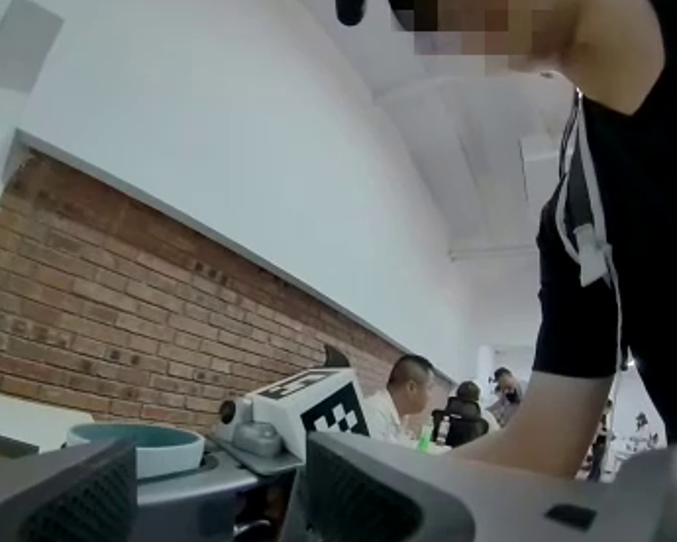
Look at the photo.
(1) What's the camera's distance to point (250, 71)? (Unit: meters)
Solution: Roughly 1.086 m from the viewpoint.
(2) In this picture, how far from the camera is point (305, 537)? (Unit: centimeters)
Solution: Around 12.6 cm.
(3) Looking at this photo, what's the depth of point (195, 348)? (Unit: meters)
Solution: Roughly 0.951 m from the viewpoint.
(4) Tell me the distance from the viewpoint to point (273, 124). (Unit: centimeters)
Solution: About 118.5 cm.
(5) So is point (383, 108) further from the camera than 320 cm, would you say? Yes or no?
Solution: no
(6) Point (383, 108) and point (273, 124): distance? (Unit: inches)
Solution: About 54.1 in apart.
